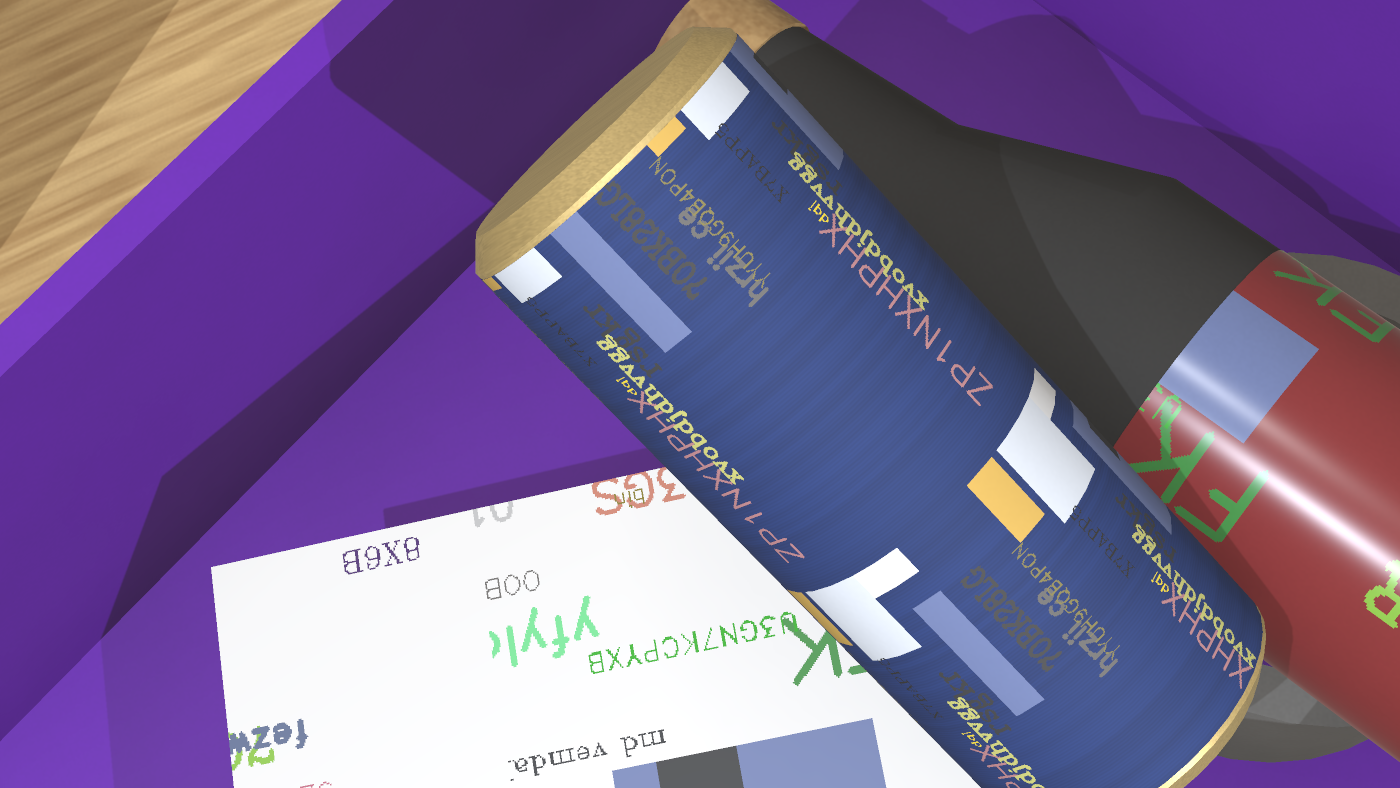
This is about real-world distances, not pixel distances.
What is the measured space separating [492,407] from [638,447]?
3.4 centimetres

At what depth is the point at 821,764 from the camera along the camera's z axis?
341 mm

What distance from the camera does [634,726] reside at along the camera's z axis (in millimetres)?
348

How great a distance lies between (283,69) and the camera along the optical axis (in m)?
0.337

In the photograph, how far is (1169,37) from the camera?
0.440m

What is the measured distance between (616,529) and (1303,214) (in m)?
0.190

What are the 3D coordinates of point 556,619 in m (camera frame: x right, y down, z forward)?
(-0.026, 0.041, 0.356)

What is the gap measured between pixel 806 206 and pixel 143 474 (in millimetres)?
169

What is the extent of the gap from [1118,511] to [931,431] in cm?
3.5

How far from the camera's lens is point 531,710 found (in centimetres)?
35.2

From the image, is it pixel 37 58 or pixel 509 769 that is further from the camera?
pixel 37 58

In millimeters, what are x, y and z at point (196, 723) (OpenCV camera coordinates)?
(-107, 70, 420)

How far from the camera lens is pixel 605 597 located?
1.167 ft

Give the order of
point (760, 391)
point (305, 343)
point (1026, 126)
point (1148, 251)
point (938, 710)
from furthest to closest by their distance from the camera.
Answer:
point (1026, 126)
point (305, 343)
point (1148, 251)
point (938, 710)
point (760, 391)

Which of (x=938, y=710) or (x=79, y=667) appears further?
(x=79, y=667)

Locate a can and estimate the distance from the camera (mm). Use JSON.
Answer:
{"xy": [871, 430], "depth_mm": 283}

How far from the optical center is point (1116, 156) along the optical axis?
1.499 ft

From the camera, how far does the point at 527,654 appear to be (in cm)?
35.5
